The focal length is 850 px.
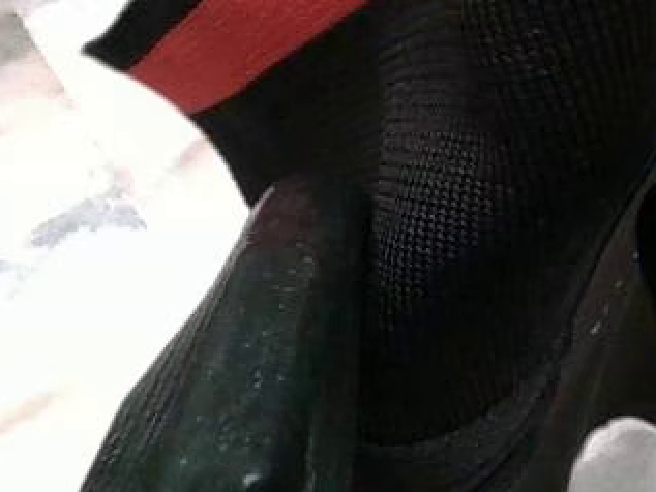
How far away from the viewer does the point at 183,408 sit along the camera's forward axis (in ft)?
0.207

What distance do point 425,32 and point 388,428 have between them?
4.4 cm

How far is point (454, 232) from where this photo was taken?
8.8 centimetres

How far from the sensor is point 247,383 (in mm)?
64

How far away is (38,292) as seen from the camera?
1.036 m

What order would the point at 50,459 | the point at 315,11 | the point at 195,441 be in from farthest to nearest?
the point at 50,459, the point at 315,11, the point at 195,441

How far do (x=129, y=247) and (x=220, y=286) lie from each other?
98.3 cm

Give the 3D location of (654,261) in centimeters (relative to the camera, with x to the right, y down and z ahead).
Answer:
(3.4, 0.2, 8.4)

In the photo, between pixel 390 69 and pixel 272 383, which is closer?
pixel 272 383

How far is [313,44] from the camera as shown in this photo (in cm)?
11.1

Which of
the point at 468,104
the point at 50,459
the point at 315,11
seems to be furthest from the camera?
the point at 50,459

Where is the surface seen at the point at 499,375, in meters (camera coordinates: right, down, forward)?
(0.020, 0.015, 0.098)

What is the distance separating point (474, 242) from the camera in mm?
88

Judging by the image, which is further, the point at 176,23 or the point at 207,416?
the point at 176,23

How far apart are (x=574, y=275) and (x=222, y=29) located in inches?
2.35

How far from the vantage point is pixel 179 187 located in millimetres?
1057

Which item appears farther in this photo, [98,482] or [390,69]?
[390,69]

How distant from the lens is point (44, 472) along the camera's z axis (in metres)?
0.934

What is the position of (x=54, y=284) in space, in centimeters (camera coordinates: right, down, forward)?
(-31.1, 4.1, 103.5)

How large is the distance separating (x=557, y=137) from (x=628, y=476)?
0.790 m

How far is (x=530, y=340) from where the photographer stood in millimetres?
95

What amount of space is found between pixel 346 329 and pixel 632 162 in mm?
35
